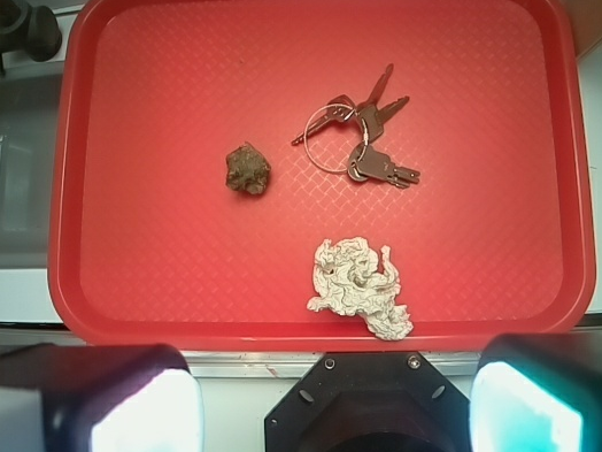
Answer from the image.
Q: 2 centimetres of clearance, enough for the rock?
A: No
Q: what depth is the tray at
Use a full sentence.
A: Seen from the camera, the tray lies at a depth of 29.1 centimetres.
